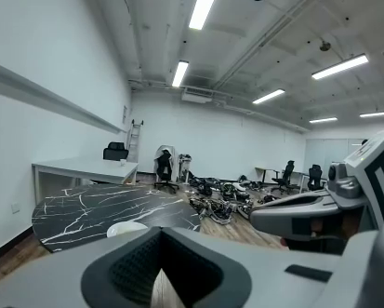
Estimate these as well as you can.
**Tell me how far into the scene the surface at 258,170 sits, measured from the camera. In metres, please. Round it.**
About 5.41 metres.

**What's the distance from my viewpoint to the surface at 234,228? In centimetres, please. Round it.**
About 193 centimetres.

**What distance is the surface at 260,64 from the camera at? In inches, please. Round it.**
About 131 inches.

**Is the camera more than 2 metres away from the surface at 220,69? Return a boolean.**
True

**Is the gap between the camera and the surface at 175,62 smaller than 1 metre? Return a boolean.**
False

